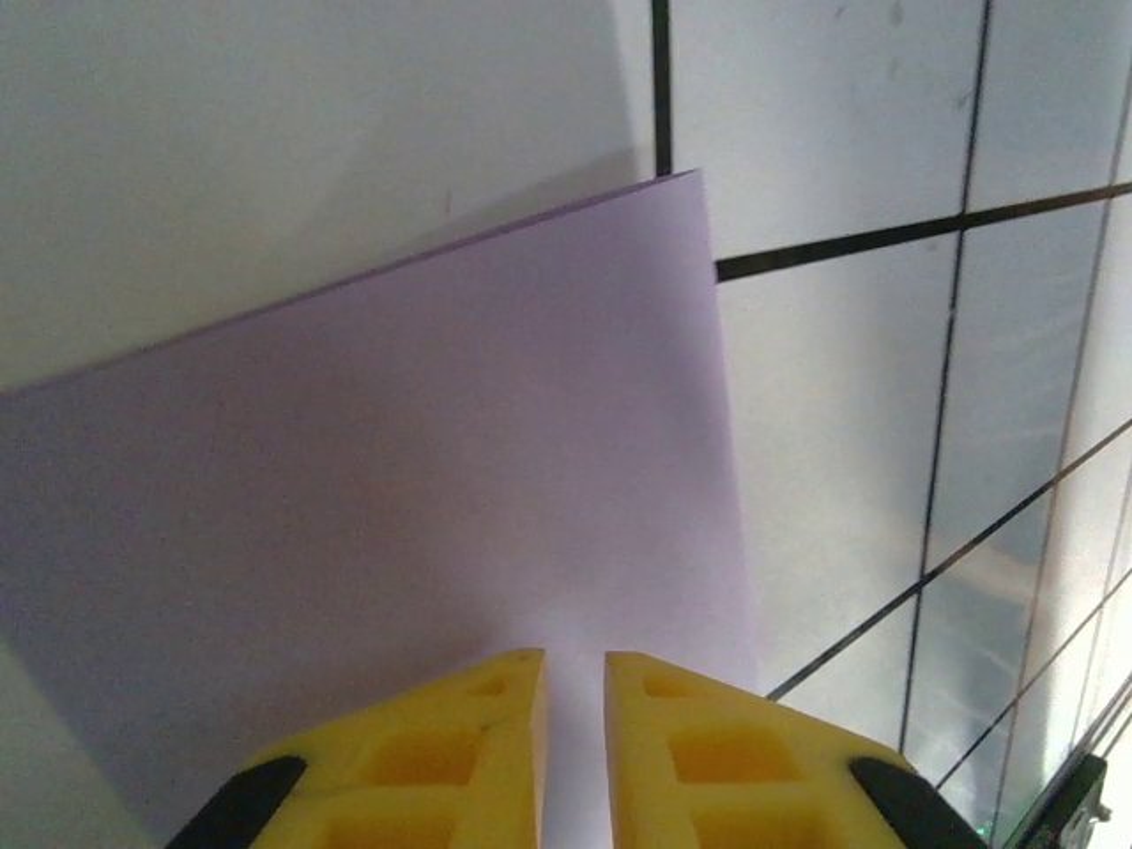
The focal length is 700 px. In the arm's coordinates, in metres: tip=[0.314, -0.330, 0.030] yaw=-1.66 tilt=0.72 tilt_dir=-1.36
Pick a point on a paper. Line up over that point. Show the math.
Paper: pixel (434, 464)
Going straight down, the gripper lands at: (502, 632)
Error right in the image: about -0.010 m
Error up in the image: about 0.029 m
Image right, in the arm's axes = (cos(yaw), sin(yaw)) = (cos(-1.66), sin(-1.66)) = (-0.089, -0.996)
Image up, in the arm's axes = (-sin(yaw), cos(yaw)) = (0.996, -0.089)
Move = error right * image right + error up * image up = -0.010 * (-0.089, -0.996) + 0.029 * (0.996, -0.089) = (0.030, 0.007) m
Goal = tip + move = (0.314, -0.330) + (0.030, 0.007) = (0.344, -0.323) m
Distance to move = sqrt(0.030^2 + 0.007^2) = 0.031 m
Lined up before the move (within 0.02 m)? 0.031 >= 0.02, so no
